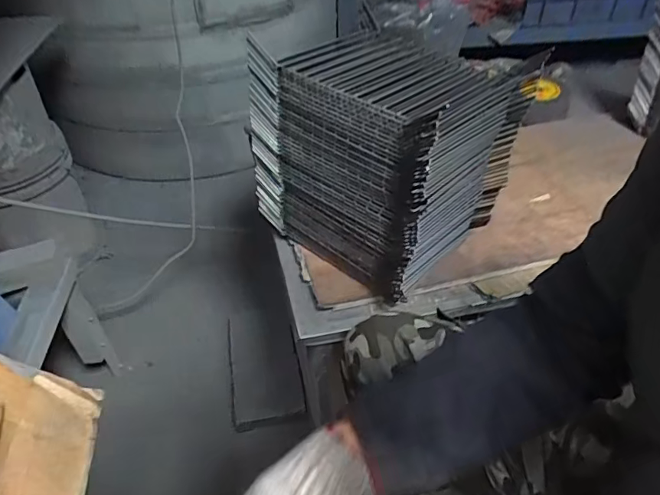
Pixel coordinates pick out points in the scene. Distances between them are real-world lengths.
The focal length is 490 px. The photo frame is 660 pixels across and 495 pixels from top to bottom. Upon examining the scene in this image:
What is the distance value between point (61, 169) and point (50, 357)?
470mm

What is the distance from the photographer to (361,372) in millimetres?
594

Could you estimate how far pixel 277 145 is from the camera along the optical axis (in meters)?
0.682

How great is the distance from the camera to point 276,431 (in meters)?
1.100

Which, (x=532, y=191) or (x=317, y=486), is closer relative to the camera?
(x=317, y=486)

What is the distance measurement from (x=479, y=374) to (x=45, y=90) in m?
1.408

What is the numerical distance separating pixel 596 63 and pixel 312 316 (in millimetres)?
2248

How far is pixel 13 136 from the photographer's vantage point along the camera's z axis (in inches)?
43.80

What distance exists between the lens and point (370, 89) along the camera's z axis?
0.578m

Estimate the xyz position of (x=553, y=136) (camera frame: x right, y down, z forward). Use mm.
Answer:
(463, -231, 1025)

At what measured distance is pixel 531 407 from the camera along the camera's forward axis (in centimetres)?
42.0

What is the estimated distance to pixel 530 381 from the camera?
418 mm

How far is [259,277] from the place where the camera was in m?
1.184

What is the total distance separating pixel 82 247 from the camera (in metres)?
1.418

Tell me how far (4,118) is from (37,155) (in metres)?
0.109

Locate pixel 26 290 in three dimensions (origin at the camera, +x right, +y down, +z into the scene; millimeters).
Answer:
(-556, 78, 905)

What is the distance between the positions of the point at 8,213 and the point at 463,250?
1.100 metres

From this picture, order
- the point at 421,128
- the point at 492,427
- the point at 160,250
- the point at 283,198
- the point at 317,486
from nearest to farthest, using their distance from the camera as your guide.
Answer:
1. the point at 317,486
2. the point at 492,427
3. the point at 421,128
4. the point at 283,198
5. the point at 160,250

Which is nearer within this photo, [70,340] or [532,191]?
[532,191]

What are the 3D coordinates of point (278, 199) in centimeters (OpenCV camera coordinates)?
(-7.9, -7.3, 75.2)

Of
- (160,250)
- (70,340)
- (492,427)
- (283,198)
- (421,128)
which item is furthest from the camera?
(160,250)

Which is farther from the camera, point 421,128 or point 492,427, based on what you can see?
point 421,128

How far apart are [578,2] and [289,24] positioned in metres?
1.499
